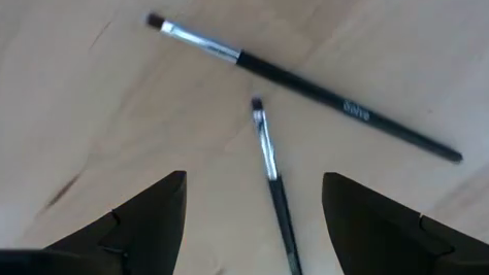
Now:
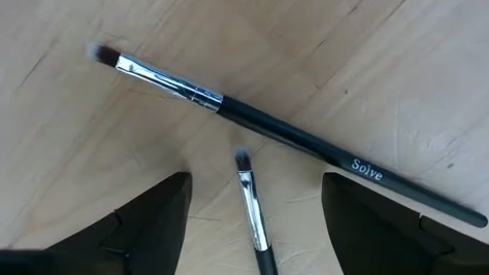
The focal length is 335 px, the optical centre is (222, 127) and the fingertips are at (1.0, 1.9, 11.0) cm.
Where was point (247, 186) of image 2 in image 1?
[260, 126]
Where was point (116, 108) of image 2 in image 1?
[162, 61]
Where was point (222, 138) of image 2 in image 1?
[241, 84]
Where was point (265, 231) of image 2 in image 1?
[276, 163]
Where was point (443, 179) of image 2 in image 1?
[422, 121]
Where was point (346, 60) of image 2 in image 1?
[337, 22]
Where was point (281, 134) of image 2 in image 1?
[286, 82]
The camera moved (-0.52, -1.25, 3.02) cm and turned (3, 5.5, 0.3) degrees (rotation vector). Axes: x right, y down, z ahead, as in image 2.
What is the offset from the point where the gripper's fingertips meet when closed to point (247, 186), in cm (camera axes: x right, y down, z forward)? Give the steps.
In image 1: (260, 126)
Lens distortion: small
With the camera's turn undone = (260, 126) rotated by (-3, -5.5, -0.3) degrees = (228, 143)
Parallax in y = 143 − 186 = -43 px
Pixels from centre = 143 − 127 = 16 px
Depth = (focal length × move down − pixels from centre × move ahead) ÷ parallax = (335 × (-1.25) − 16 × 3.02) ÷ (-43) = (-418.75 − 48.32) ÷ (-43) = -467.07 ÷ (-43) = 10.9 cm
Right of the camera = (x − centre x) × depth ÷ focal length = (247 − 222) × 10.9 ÷ 335 = 0.8 cm
Down from the camera = (y − centre y) × depth ÷ focal length = (186 − 127) × 10.9 ÷ 335 = 1.9 cm
From the fingertips = (right, down, depth) − fingertips = (0.8, 1.9, 10.9) − (1.0, 1.9, 11.0) = (-0.2, 0.0, -0.1) cm
Between the fingers? yes
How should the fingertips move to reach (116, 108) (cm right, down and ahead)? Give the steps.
In image 1: (162, 61)
Lens distortion: small
With the camera's turn undone = (162, 61) rotated by (-3, -5.5, -0.3) degrees = (129, 78)
Parallax in y = 78 − 108 = -30 px
Pixels from centre = 78 − 127 = -49 px
Depth = (focal length × move down − pixels from centre × move ahead) ÷ parallax = (335 × (-1.25) − (-49) × 3.02) ÷ (-30) = (-418.75 − (-147.98)) ÷ (-30) = -270.77 ÷ (-30) = 9.0 cm
Right of the camera = (x − centre x) × depth ÷ focal length = (116 − 222) × 9.0 ÷ 335 = -2.8 cm
Down from the camera = (y − centre y) × depth ÷ focal length = (108 − 127) × 9.0 ÷ 335 = -0.5 cm
From the fingertips = (right, down, depth) − fingertips = (-2.8, -0.5, 9.0) − (1.0, 1.9, 11.0) = (-3.8, -2.4, -2.0) cm
Between the fingers? no
